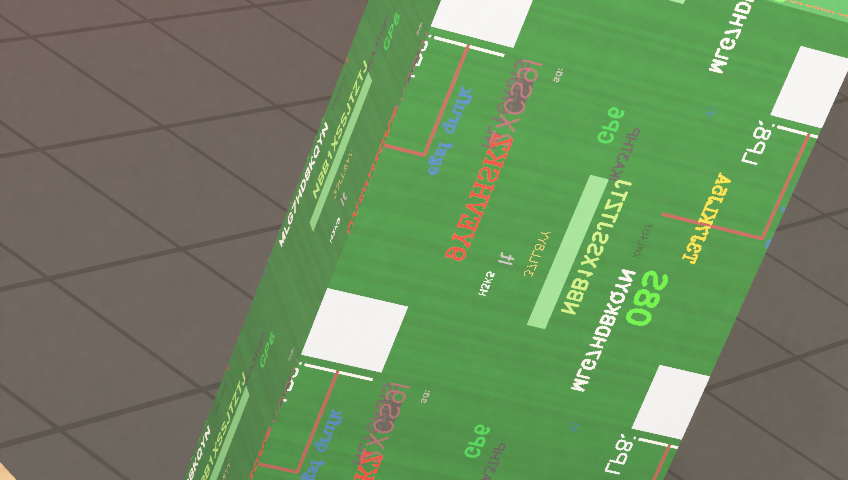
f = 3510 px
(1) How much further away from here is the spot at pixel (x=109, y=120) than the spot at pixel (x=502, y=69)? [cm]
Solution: 28.0 cm
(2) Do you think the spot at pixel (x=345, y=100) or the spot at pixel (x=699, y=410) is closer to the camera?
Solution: The spot at pixel (x=345, y=100)
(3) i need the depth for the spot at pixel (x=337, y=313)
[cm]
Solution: 72.0 cm
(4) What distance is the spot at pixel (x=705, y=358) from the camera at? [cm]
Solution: 74.4 cm
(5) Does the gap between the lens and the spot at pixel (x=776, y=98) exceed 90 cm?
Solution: No
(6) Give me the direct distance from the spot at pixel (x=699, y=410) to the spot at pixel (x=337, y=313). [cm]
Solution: 25.0 cm
